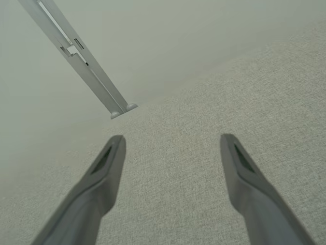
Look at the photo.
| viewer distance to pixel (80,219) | 2.7 inches. |
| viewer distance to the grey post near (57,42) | 27.7 inches. |
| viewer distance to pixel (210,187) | 9.2 inches. |
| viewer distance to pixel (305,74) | 11.5 inches. |
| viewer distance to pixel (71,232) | 2.5 inches. |
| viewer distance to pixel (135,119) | 16.6 inches. |
